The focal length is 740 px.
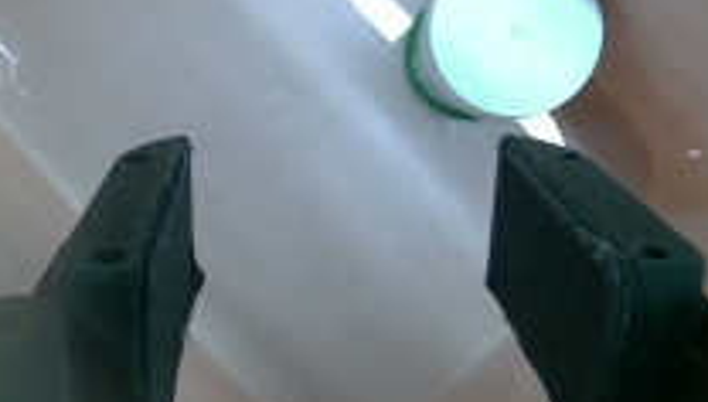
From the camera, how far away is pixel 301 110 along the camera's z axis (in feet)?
0.744

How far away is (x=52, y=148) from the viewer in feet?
0.731

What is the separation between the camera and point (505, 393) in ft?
0.740

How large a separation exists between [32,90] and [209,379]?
10.6 cm

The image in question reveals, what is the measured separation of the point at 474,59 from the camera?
0.173 m

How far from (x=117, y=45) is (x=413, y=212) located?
105 millimetres

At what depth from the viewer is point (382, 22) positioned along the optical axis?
22.6 cm

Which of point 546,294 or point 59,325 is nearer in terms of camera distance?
point 59,325

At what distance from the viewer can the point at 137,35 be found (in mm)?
222

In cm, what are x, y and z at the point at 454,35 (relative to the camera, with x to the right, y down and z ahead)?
(2.3, -3.8, 17.3)

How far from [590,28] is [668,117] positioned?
0.061 metres

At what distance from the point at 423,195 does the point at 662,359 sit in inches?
6.12

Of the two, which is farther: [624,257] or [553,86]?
[553,86]

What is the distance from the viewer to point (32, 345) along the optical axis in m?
0.064

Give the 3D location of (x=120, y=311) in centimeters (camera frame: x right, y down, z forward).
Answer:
(-2.3, 1.1, 7.1)

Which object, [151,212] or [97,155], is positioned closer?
[151,212]

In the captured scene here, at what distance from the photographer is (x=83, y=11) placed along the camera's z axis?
0.723ft

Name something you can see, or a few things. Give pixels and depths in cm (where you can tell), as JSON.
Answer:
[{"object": "small white-capped bottle", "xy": [508, 35], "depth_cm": 17.3}, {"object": "clear plastic sheet", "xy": [239, 134]}]
